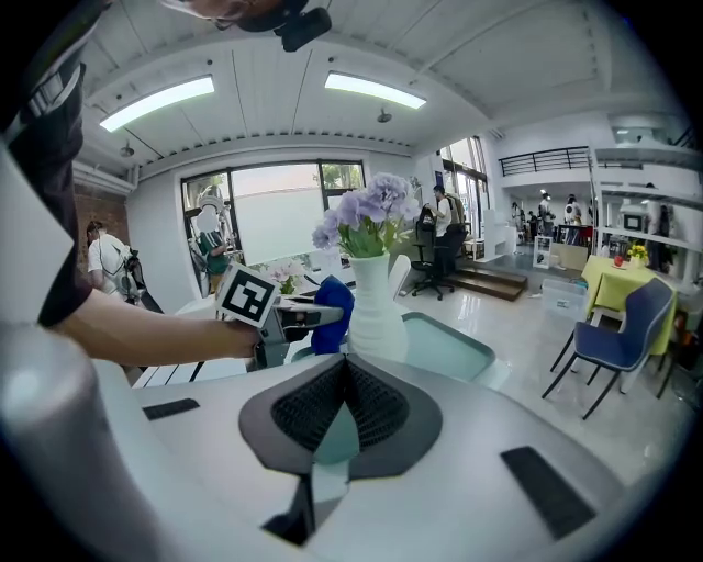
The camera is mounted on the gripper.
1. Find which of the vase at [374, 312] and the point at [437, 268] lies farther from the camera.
Looks like the point at [437, 268].
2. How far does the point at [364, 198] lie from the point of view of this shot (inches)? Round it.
The point at [364, 198] sits about 8 inches away.
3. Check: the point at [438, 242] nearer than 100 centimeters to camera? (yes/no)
No
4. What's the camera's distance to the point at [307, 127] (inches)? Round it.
Depth: 85 inches.
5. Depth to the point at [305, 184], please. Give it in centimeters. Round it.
The camera is 290 centimeters from the point at [305, 184].
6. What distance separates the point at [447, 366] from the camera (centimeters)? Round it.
It's about 26 centimeters away.
